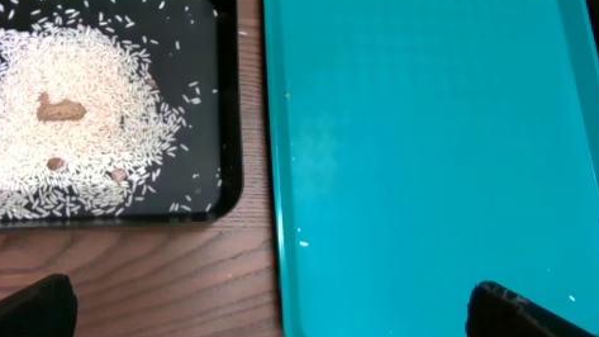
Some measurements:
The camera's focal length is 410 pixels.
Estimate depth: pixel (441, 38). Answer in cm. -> 35.4 centimetres
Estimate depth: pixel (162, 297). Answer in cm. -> 26.4 centimetres
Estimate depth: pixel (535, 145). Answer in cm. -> 35.8 centimetres
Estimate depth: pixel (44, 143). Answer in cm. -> 25.4 centimetres
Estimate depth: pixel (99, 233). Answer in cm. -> 26.0 centimetres
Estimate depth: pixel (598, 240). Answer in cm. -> 35.8 centimetres
